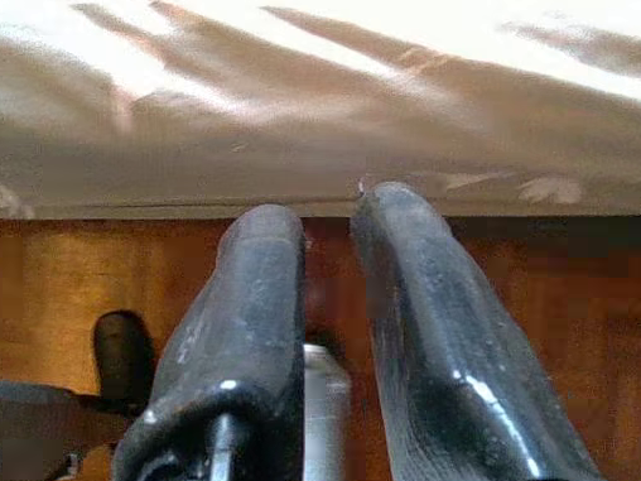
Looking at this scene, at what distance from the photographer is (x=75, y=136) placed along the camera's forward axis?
12.32 inches

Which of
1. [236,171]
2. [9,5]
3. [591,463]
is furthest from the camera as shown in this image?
[236,171]

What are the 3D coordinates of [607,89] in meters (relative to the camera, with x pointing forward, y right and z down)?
(0.281, 0.160, -0.084)

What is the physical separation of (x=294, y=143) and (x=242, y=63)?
5.7 cm

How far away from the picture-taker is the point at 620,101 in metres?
0.284

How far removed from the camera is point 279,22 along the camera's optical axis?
27.4 centimetres

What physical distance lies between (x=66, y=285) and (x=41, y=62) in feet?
1.631

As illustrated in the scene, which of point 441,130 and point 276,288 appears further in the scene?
point 441,130

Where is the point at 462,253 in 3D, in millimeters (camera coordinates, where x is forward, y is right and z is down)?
(73, 20, 2)

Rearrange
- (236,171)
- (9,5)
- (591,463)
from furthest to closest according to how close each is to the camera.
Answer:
(236,171) → (9,5) → (591,463)

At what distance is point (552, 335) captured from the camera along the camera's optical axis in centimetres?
74.7

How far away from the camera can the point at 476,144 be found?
315mm

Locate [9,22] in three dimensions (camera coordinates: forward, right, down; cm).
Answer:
(27.6, -16.8, -11.8)

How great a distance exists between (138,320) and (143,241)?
0.109 m

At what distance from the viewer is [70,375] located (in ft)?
2.338

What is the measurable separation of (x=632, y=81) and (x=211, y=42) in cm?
23.1

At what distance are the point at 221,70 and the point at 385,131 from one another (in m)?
0.102

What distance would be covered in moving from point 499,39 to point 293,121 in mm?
123

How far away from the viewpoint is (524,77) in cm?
28.2

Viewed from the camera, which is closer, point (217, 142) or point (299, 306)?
point (299, 306)

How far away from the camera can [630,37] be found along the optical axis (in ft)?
0.894

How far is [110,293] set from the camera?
704 mm
